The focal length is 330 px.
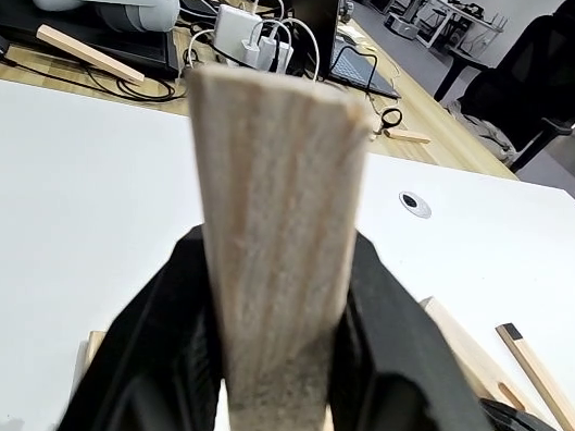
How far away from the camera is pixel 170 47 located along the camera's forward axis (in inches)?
21.68

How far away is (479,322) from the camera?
412 millimetres

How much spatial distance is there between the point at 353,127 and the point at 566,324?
0.596 metres

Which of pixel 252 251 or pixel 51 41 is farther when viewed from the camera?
pixel 51 41

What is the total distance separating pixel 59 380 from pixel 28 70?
396 millimetres

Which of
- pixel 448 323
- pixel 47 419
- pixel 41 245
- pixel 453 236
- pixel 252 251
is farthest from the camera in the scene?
pixel 453 236

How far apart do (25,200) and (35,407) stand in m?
0.174

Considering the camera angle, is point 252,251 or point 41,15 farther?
point 41,15

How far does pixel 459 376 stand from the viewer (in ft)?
0.172

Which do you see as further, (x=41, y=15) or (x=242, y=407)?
(x=41, y=15)

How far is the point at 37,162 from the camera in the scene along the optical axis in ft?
1.023

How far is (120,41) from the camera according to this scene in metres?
0.493

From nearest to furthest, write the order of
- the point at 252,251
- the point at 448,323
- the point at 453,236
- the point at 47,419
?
the point at 252,251 < the point at 47,419 < the point at 448,323 < the point at 453,236

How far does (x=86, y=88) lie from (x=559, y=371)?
69.2cm

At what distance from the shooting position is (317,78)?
29.93 inches

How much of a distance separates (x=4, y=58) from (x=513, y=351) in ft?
2.343

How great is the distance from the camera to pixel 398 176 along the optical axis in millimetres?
582

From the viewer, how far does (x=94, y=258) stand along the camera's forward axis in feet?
0.892

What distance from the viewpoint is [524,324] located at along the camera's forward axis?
1.450 ft

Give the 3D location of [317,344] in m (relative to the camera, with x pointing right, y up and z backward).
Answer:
(0.006, -0.025, -0.063)

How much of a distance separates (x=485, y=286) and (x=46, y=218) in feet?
1.723

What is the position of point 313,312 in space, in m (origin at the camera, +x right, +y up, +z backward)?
(0.005, -0.018, -0.060)

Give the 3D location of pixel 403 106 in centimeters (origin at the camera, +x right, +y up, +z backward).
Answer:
(30.8, 29.0, -88.6)
